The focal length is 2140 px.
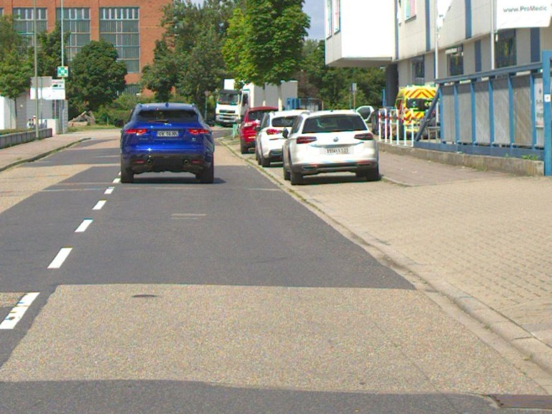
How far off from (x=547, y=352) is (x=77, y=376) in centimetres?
350

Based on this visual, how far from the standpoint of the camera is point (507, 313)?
17.1 m

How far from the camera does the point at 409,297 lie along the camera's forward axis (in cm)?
1890

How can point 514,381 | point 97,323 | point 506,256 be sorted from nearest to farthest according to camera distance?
point 514,381, point 97,323, point 506,256

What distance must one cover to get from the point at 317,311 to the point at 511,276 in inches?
131

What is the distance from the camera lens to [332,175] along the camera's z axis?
43.7 m

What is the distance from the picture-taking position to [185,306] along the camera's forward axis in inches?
687

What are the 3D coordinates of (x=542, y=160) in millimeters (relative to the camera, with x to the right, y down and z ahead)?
(4824, -841, 39023)

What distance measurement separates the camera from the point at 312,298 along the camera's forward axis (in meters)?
18.4

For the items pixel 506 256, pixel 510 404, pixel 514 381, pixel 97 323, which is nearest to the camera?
pixel 510 404

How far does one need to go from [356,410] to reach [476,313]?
5.86 m

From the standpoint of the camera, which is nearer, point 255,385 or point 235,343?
point 255,385

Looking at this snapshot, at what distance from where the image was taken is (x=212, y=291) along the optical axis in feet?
62.2

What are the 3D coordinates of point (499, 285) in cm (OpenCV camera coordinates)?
(204, 71, 1967)

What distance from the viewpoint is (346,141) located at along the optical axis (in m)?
43.5

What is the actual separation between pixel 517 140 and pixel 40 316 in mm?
28222

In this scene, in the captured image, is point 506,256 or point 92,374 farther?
point 506,256

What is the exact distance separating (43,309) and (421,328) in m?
3.19

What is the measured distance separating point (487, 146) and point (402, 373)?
3451cm

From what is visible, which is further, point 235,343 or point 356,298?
point 356,298

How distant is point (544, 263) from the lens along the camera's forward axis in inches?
832

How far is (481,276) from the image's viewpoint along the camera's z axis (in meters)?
20.7

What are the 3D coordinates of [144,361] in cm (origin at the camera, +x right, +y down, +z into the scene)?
(-84, 98, 1362)
